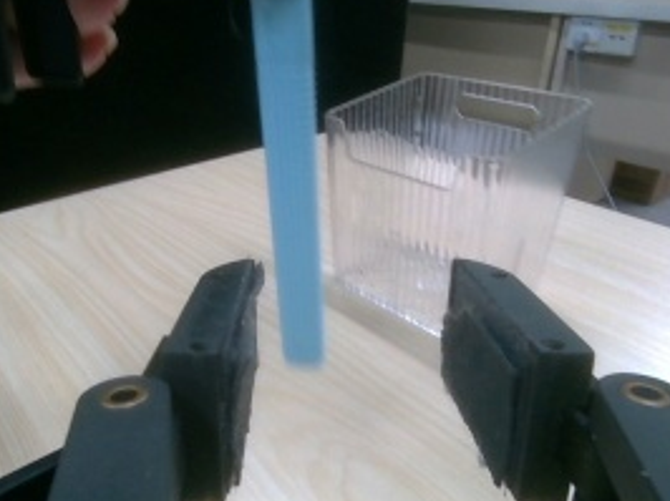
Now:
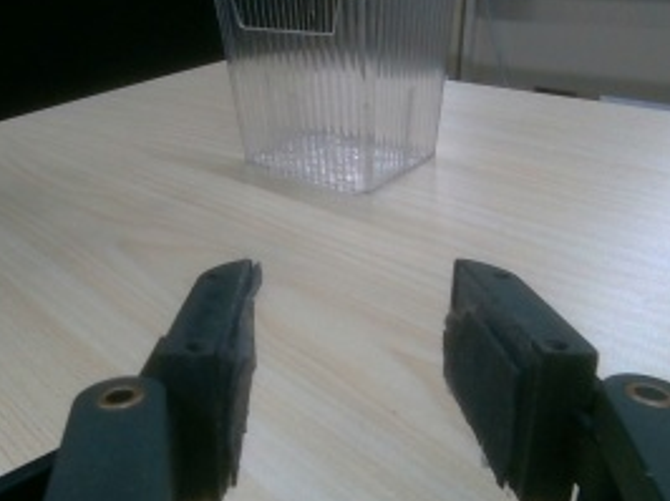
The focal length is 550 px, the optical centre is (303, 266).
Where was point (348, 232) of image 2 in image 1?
[443, 394]
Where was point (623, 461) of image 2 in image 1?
on the gripper
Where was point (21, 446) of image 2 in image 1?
out of view
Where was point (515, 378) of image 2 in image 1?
on the gripper
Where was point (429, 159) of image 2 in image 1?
hidden
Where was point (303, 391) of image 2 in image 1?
out of view
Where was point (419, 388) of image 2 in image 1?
out of view
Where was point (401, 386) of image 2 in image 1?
out of view
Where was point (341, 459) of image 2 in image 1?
out of view
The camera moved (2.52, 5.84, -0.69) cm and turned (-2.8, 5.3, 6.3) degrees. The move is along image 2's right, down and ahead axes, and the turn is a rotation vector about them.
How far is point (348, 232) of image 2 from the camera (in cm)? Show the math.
Same point in image 1: (443, 394)
Lens distortion: small
Without the rotation = (443, 394) rotated by (2.8, -5.3, -6.3) degrees = (400, 351)
Shift in y = 351 - 232 = 119 px
Pixels from centre = 351 - 266 = 85 px
Depth = (focal length * move down - pixels from centre * move ahead) / shift = (550 * 5.84 - 85 * (-0.69)) / 119 = (3212 - (-58.65)) / 119 = 3270.65 / 119 = 27.5 cm
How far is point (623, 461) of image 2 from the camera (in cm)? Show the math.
Same point in image 1: it moves with the camera, so can't triangulate
Depth by eye: about 5.9 cm
